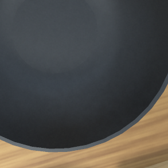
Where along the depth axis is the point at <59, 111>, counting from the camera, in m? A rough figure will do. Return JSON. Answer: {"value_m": 0.24}
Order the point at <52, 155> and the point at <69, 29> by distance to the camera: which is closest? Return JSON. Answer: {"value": "point at <69, 29>"}
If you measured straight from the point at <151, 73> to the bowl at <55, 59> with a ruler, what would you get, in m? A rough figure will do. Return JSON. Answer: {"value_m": 0.07}
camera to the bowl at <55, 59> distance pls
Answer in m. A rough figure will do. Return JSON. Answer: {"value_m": 0.24}
